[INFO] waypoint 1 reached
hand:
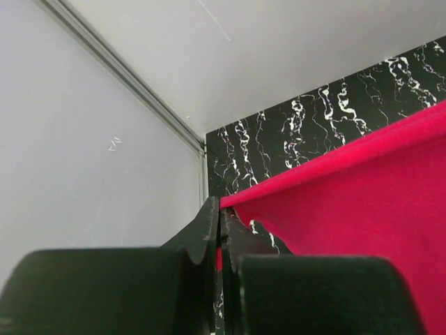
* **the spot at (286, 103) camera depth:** 0.718 meters.
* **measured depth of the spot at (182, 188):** 0.685 meters.
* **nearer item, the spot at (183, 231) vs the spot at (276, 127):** The spot at (183, 231).
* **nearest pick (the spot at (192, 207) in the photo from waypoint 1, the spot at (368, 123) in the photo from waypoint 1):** The spot at (368, 123) in the photo from waypoint 1.
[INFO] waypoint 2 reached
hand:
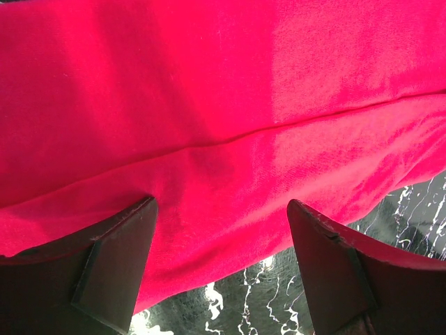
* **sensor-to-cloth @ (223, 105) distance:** 0.143 meters.
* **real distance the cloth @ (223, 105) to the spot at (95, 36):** 0.065 meters.
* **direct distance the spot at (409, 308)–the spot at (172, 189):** 0.115 meters.
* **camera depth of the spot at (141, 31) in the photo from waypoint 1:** 0.531 meters.
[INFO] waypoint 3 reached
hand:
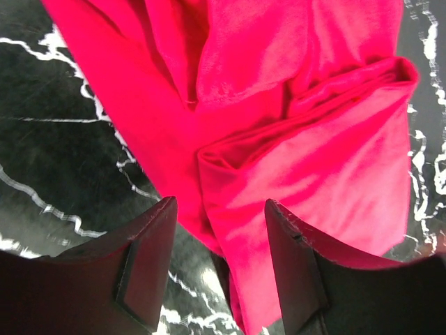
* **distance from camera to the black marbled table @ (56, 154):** 0.135 meters.
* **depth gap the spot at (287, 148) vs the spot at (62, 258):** 0.102 meters.
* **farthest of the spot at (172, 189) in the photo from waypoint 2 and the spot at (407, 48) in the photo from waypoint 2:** The spot at (407, 48) in the photo from waypoint 2.
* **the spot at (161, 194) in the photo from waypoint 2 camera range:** 0.147 meters.
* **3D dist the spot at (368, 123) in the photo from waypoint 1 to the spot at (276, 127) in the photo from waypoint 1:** 0.211 meters.
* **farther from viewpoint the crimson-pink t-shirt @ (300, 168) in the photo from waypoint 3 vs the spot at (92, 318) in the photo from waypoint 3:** The crimson-pink t-shirt @ (300, 168) in the photo from waypoint 3.
